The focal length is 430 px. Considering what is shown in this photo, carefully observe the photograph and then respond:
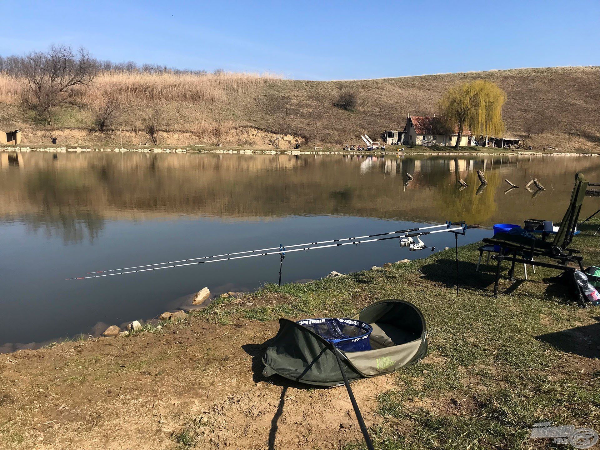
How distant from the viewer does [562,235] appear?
24.7 ft

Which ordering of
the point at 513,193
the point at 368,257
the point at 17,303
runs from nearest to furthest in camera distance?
the point at 17,303, the point at 368,257, the point at 513,193

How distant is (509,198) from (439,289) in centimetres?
1845

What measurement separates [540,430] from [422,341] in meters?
1.59

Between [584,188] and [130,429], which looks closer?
[130,429]

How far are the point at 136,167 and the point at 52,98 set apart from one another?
40.5m

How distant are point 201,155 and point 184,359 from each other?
50.5 meters

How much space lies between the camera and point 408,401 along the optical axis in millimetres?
4484

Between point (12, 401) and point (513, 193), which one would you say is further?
point (513, 193)

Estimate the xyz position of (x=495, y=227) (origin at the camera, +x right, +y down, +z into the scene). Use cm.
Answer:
(422, 6, 919)

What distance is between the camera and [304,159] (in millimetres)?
50344

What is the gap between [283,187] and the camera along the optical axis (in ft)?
86.1

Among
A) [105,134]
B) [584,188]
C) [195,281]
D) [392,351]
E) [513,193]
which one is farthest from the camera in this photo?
[105,134]

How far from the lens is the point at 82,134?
62250mm

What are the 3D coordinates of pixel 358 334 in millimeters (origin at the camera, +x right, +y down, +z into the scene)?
(771, 1438, 5586)

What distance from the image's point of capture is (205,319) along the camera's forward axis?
22.3 ft

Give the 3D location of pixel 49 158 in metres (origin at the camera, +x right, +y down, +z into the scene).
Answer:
(-24.65, -6.56, 41.94)

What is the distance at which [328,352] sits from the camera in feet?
15.5

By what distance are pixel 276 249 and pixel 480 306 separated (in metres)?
6.69

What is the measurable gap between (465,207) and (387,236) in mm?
8171

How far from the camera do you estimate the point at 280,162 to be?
45969 mm

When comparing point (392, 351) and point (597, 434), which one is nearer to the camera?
point (597, 434)

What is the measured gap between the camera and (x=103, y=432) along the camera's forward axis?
4.03 m
